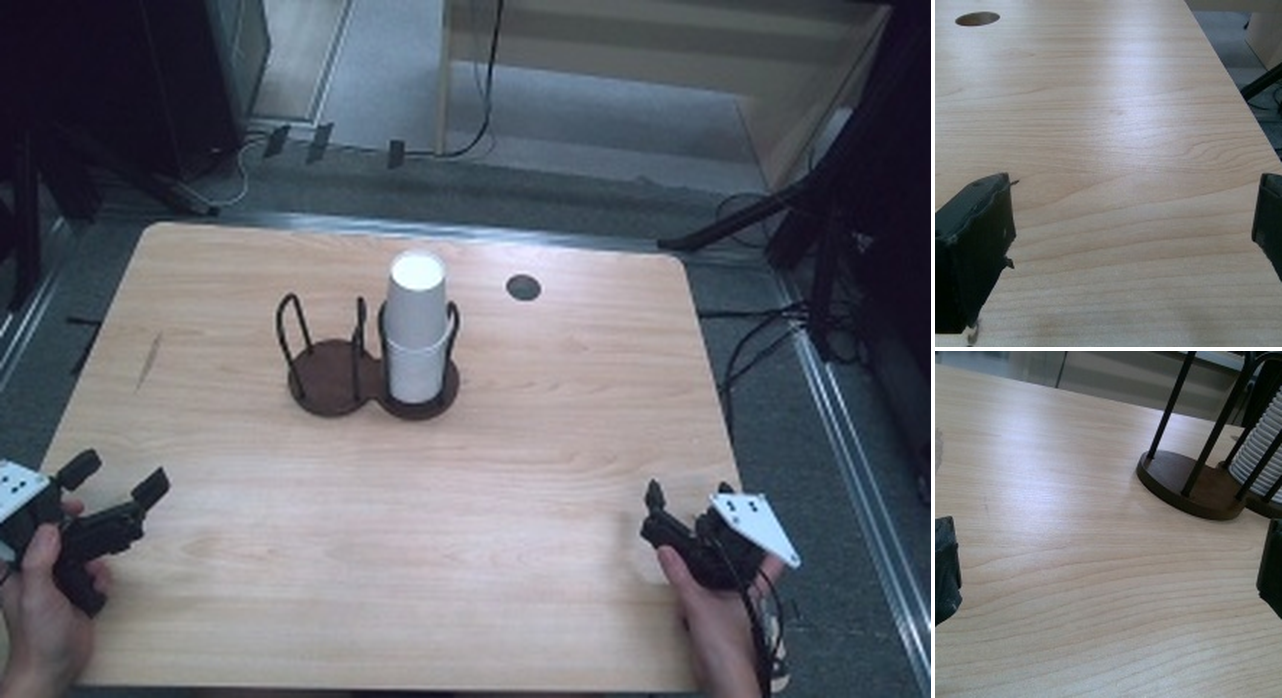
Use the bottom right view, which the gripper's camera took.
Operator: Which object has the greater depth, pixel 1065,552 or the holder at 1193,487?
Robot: The holder at 1193,487.
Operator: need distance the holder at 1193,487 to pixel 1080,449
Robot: 114 mm.
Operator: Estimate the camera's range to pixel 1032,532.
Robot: 191 mm.
